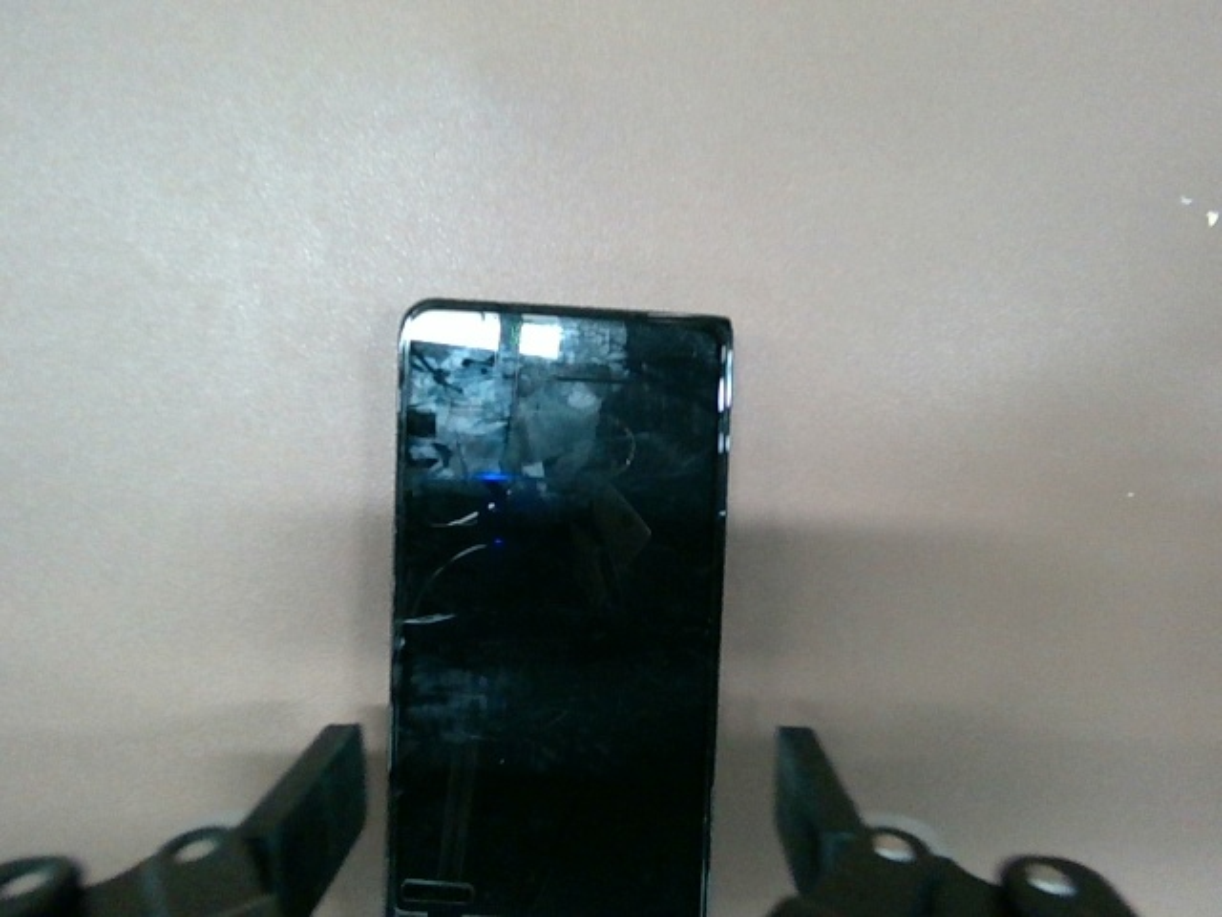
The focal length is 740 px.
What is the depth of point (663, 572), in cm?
15.0
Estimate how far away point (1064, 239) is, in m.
0.177
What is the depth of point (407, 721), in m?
0.147
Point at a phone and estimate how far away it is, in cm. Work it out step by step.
Pixel: (566, 430)
Edge pixels: (393, 607), (717, 615)
Size in the image = √((717 − 393)² + (615 − 607)²) = 324 px
True size ≈ 6.5 cm
Depth = focal length × true size ÷ size in the image = 740 × 6.5 ÷ 324 = 14.8 cm
